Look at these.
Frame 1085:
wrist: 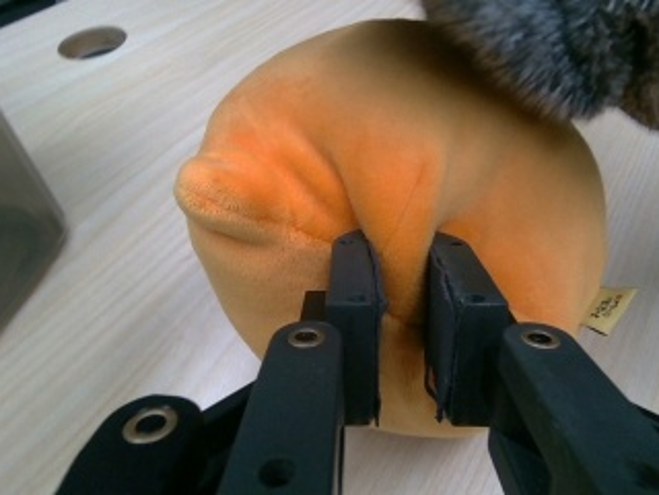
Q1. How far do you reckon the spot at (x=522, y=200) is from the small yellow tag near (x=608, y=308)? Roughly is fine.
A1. About 11 centimeters

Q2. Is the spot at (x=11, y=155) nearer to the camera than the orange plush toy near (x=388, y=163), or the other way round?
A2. The orange plush toy near (x=388, y=163)

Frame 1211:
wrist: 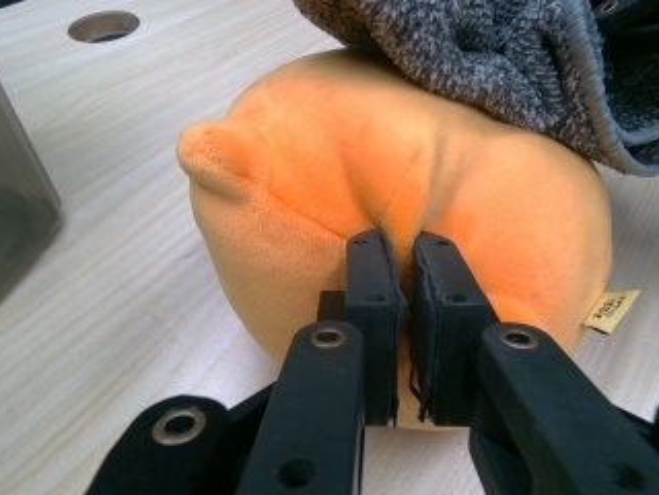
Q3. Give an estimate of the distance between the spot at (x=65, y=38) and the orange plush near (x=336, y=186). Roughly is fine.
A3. About 31 centimeters

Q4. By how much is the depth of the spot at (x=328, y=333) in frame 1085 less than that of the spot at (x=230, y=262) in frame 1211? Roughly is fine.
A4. 4 centimeters

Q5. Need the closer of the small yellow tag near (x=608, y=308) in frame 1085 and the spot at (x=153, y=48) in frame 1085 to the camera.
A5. The small yellow tag near (x=608, y=308) in frame 1085

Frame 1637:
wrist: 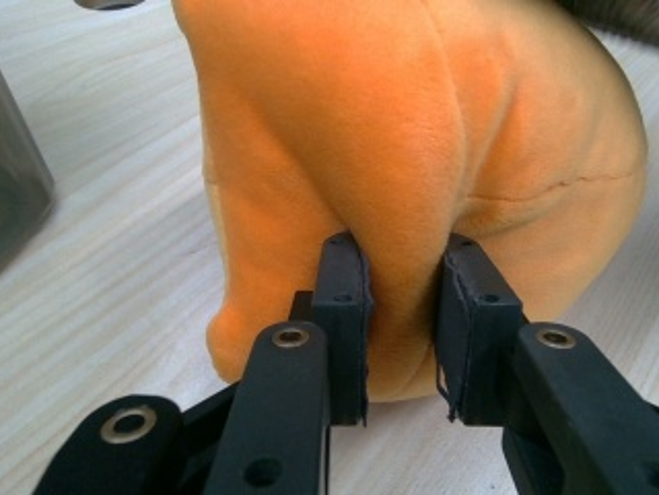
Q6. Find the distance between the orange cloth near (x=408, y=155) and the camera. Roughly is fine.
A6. About 8 centimeters

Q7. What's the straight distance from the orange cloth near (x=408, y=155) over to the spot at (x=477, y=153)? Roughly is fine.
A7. About 3 centimeters

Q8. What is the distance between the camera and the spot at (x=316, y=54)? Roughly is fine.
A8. About 8 centimeters

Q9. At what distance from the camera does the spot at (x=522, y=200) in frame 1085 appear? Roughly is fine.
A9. About 10 centimeters

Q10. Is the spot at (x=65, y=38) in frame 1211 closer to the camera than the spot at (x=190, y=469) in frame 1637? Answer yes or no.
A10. No

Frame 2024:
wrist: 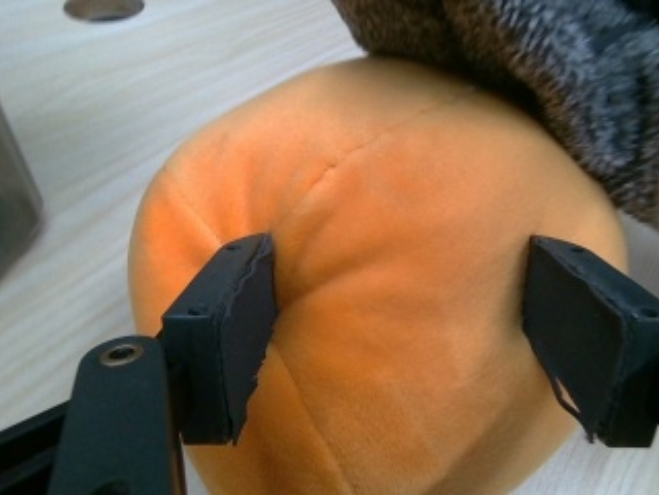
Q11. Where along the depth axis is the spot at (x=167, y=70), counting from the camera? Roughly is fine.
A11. About 26 centimeters

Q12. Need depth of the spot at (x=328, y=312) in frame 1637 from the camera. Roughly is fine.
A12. About 7 centimeters

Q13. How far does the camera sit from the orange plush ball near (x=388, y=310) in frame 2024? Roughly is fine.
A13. About 9 centimeters

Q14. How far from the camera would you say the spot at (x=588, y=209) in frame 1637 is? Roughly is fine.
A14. About 12 centimeters

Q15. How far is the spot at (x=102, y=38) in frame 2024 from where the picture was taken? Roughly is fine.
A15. About 28 centimeters

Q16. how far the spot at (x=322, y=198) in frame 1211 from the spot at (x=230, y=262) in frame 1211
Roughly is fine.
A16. About 3 centimeters

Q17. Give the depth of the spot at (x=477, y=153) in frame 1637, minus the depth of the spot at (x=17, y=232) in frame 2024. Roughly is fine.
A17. -8 centimeters

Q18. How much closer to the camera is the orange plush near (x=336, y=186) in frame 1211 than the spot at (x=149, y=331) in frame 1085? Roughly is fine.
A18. 7 centimeters

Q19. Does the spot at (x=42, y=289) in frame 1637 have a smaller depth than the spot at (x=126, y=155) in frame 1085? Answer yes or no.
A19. Yes

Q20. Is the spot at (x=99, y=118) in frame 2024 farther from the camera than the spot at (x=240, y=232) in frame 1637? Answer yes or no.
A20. Yes

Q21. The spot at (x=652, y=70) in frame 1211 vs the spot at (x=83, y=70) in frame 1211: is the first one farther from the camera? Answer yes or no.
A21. No

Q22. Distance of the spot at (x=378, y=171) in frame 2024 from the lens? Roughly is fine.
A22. About 9 centimeters

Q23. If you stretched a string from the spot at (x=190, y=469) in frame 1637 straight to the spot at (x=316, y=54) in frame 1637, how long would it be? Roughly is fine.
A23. About 7 centimeters

